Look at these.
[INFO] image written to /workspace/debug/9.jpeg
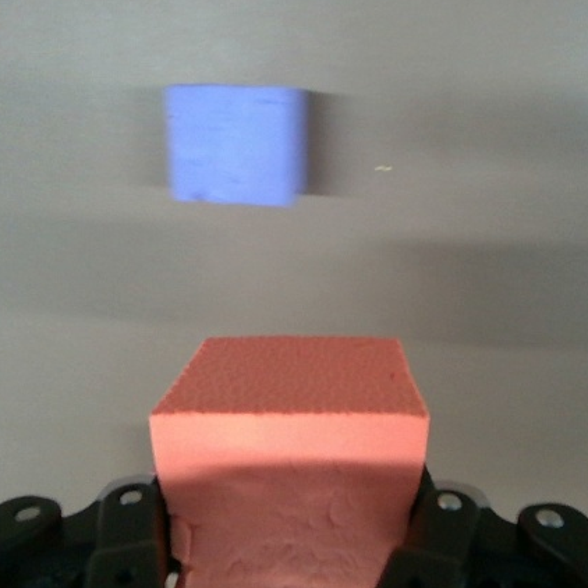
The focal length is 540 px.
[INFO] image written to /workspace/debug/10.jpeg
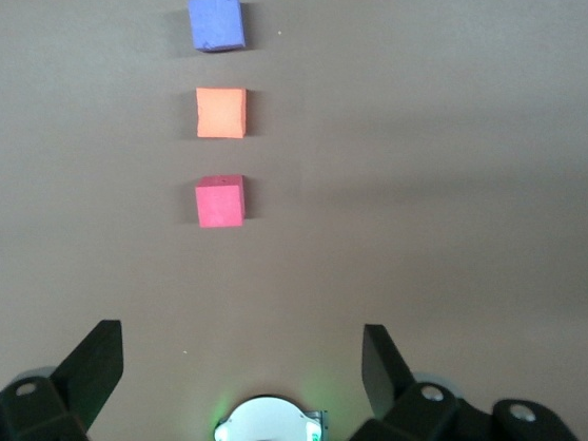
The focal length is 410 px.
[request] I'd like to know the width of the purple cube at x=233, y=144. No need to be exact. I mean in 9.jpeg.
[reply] 58 millimeters
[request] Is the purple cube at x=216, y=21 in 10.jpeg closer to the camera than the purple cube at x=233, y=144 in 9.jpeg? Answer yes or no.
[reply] no
